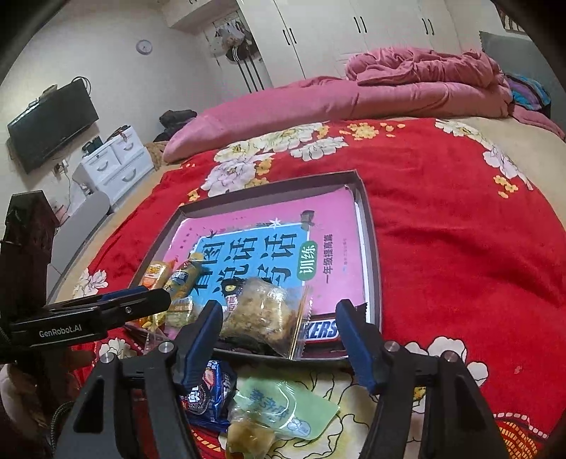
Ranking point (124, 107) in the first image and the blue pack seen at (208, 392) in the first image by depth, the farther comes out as point (124, 107) in the first image.
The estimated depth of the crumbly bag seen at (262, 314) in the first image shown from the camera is 15 cm.
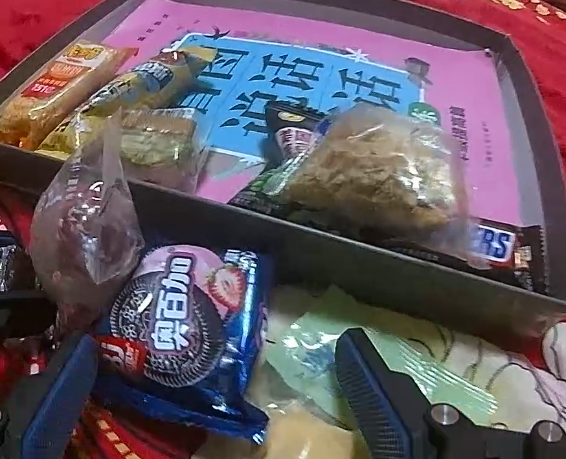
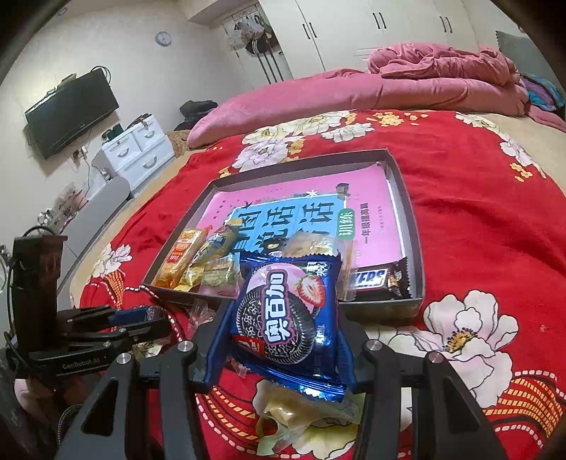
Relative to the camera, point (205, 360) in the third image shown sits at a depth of 7 cm.
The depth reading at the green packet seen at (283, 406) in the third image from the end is 13 cm.
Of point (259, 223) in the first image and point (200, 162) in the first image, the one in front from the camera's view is point (259, 223) in the first image.
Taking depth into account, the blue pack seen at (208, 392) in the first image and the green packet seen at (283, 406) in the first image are 6 cm apart.
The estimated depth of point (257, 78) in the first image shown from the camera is 250 cm.
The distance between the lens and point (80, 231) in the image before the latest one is 11 cm.
